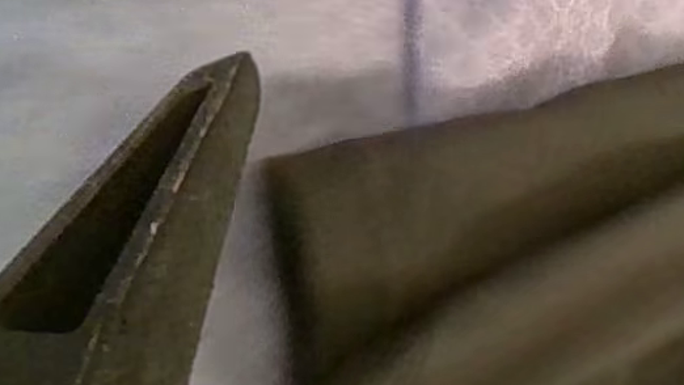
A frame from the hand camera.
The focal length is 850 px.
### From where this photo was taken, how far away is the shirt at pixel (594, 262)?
211mm.

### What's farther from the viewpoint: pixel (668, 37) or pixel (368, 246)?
Pixel (668, 37).

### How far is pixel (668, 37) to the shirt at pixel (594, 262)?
66mm.

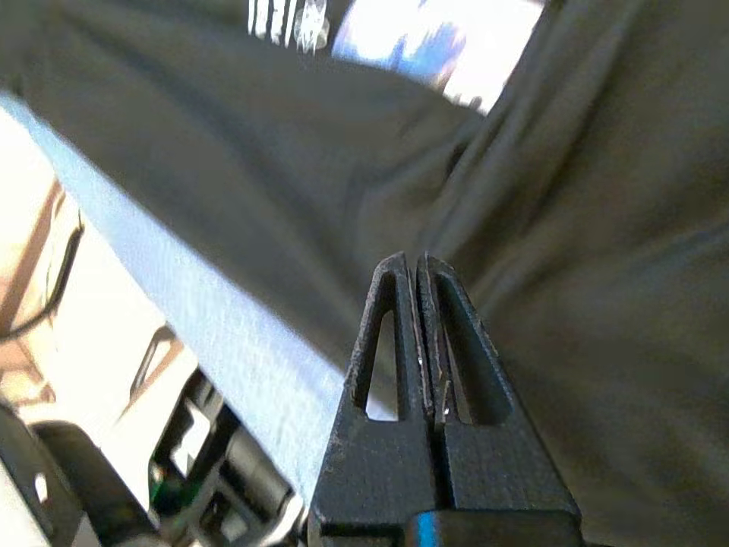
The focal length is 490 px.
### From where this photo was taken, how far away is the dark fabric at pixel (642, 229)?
140mm.

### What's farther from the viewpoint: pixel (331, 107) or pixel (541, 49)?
Pixel (331, 107).

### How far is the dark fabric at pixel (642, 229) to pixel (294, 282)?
128mm.

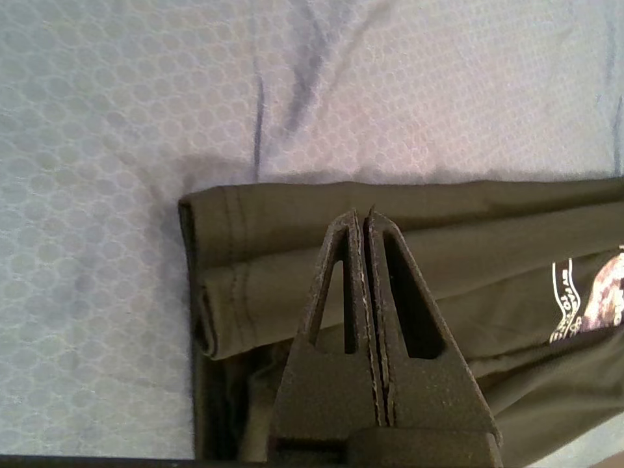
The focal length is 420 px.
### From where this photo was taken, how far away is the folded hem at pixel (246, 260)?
189mm.

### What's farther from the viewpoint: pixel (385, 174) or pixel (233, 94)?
Pixel (385, 174).

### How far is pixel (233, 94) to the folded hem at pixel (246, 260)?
73mm.

